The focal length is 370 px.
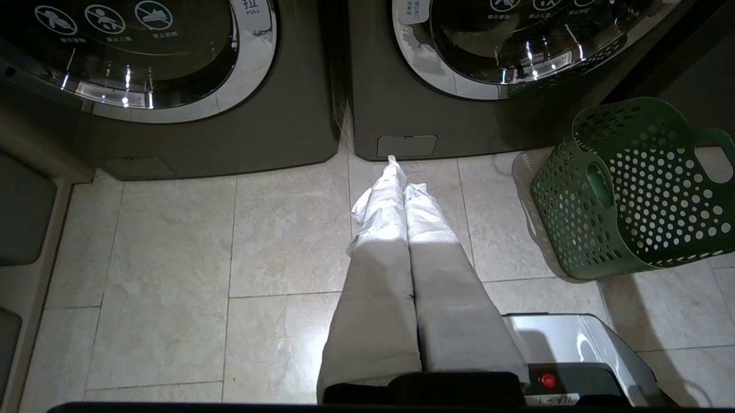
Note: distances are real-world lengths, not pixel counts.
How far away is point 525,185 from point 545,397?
633 mm

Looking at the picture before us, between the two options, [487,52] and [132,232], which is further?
[132,232]

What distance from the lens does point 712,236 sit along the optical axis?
82.3 centimetres

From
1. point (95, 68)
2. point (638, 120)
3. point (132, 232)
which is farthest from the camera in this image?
point (132, 232)

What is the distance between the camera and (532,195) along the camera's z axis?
112.0 cm

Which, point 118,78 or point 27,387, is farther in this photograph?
point 27,387

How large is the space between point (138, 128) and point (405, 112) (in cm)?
63.1

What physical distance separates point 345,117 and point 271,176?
309mm

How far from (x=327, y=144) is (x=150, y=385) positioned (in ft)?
2.56

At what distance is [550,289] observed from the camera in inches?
40.45

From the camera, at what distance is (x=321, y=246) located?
1.07 meters

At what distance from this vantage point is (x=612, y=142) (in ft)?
3.36

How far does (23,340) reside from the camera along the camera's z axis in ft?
3.12

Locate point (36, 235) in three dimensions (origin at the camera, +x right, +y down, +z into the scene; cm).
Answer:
(-88.4, 7.0, 100.0)

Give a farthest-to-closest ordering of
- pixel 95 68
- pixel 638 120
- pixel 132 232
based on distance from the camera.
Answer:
pixel 132 232, pixel 638 120, pixel 95 68

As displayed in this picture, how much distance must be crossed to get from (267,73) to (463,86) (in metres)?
0.41

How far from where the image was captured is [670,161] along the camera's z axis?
89.7 centimetres

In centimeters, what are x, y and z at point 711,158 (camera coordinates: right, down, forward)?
(76.7, -11.3, 82.7)

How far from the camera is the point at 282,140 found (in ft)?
3.30

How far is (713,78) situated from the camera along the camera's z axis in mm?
878

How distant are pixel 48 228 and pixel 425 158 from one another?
3.584ft

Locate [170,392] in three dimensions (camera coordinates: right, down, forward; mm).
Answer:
(-494, 461, 941)

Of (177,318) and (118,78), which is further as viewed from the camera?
(177,318)
